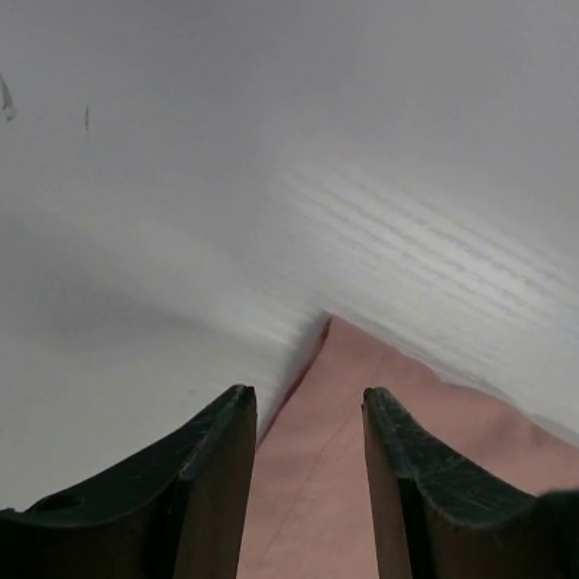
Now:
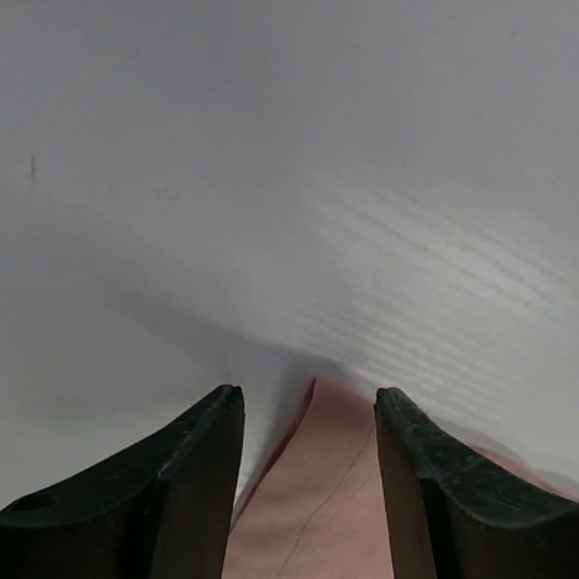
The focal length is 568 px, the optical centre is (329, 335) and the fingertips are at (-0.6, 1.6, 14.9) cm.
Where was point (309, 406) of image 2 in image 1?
[324, 343]
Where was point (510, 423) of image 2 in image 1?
[505, 369]
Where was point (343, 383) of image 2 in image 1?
[356, 323]
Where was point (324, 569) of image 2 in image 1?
[334, 500]
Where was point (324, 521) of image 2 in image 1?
[338, 452]
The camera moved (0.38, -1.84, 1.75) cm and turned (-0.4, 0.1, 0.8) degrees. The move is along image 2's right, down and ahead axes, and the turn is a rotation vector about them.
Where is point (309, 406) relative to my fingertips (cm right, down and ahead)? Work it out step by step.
Same point in image 1: (324, 343)
Lens distortion: small
With the camera's turn undone = (324, 343) rotated by (0.4, -0.1, -0.8) degrees = (323, 339)
Parallax in y = 339 - 406 = -67 px
Pixels from centre = 339 - 335 = 4 px
Depth = (focal length * move down - pixels from centre * move ahead) / parallax = (568 * (-1.84) - 4 * 1.75) / (-67) = (-1045.12 - 7) / (-67) = -1052.12 / (-67) = 15.7 cm
Right of the camera = (x - centre x) * depth / focal length = (309 - 329) * 15.7 / 568 = -0.6 cm
Down from the camera = (y - centre y) * depth / focal length = (406 - 335) * 15.7 / 568 = 2.0 cm
From the fingertips = (right, down, depth) - fingertips = (-0.6, 2.0, 15.7) - (-0.6, 1.6, 14.9) = (0.0, 0.4, 0.8) cm
Between the fingers? yes
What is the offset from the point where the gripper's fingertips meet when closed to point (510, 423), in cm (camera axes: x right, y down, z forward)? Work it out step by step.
Same point in image 1: (505, 369)
Lens distortion: small
With the camera's turn undone = (505, 369) rotated by (0.4, -0.1, -0.8) degrees = (504, 363)
Parallax in y = 363 - 423 = -60 px
Pixels from centre = 363 - 335 = 28 px
Depth = (focal length * move down - pixels from centre * move ahead) / parallax = (568 * (-1.84) - 28 * 1.75) / (-60) = (-1045.12 - 49) / (-60) = -1094.12 / (-60) = 18.2 cm
Right of the camera = (x - centre x) * depth / focal length = (510 - 329) * 18.2 / 568 = 5.8 cm
Down from the camera = (y - centre y) * depth / focal length = (423 - 335) * 18.2 / 568 = 2.8 cm
From the fingertips = (right, down, depth) - fingertips = (5.8, 2.8, 18.2) - (-0.6, 1.6, 14.9) = (6.4, 1.2, 3.3) cm
Between the fingers? no
